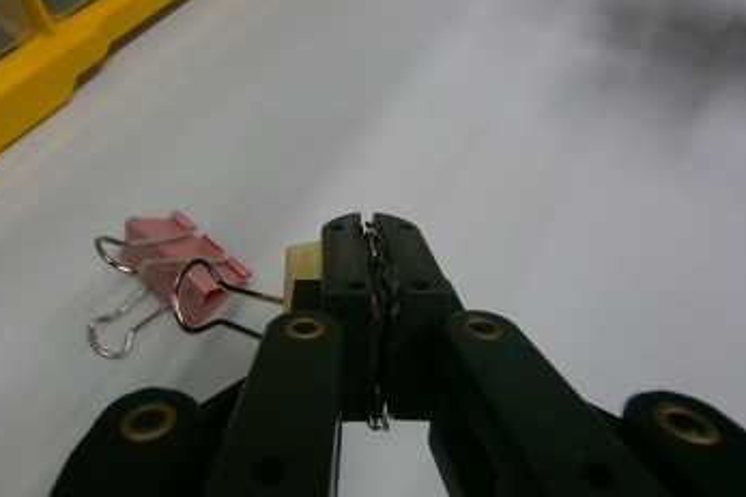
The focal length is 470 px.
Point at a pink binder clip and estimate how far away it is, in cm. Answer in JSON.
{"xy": [162, 248], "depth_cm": 16.3}
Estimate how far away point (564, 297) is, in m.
0.19
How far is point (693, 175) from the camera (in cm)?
23.5
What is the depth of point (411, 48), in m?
0.26
